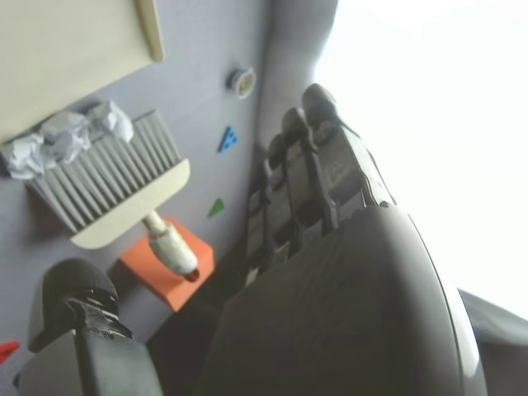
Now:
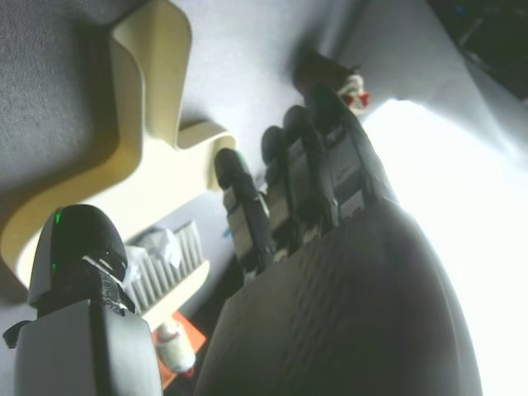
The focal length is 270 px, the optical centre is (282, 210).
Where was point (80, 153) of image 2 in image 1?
out of view
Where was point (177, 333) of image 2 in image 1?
[169, 231]
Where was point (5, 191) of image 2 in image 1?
out of view
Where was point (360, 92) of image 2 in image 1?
out of view
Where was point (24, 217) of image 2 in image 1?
out of view
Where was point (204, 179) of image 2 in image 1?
[139, 44]
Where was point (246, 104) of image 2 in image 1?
out of view
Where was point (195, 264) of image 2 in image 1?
[172, 161]
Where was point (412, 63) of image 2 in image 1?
out of view
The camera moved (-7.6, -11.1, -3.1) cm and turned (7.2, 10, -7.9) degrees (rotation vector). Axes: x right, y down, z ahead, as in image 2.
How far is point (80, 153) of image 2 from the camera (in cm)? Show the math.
Same point in image 1: out of view, so can't triangulate
Depth by eye ~ 14.0 cm
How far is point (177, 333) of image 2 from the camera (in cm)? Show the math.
Same point in image 1: (169, 231)
Lens distortion: small
Without the rotation = (169, 231) rotated by (-7.2, -10, 7.9) degrees = (102, 248)
Shift in y = 248 - 333 = -85 px
Pixels from centre = 248 - 210 = 38 px
Depth = (focal length * move down - pixels from centre * move ahead) / shift = (270 * (-11.1) - 38 * (-3.1)) / (-85) = (-2997 - (-117.8)) / (-85) = -2879.2 / (-85) = 33.9 cm
